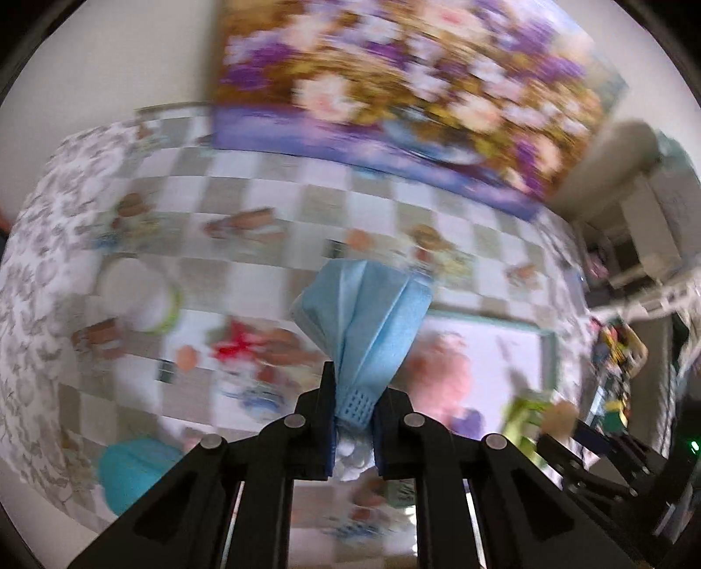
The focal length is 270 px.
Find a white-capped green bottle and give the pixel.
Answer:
(136, 293)

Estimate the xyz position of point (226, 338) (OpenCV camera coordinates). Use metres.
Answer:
(-0.132, 0.041, 0.265)

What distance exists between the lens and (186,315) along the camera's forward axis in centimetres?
25.9

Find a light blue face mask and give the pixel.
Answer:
[366,315]

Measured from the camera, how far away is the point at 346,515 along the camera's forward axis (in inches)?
9.44

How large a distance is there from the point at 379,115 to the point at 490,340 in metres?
0.35

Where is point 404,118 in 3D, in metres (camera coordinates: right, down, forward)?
(0.074, -0.246, 0.297)

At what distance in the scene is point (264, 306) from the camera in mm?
285

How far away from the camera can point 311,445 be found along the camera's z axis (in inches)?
2.80

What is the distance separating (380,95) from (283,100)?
0.13 metres

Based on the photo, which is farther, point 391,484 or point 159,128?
point 159,128

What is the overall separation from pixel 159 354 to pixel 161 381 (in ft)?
0.10

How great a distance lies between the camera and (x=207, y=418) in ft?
0.78

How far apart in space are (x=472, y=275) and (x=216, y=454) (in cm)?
38.4

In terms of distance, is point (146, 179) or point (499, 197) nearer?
point (146, 179)

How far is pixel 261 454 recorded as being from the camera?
0.06 m

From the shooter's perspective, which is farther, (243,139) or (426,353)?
(243,139)

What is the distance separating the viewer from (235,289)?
28.1 cm

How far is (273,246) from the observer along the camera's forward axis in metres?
0.30
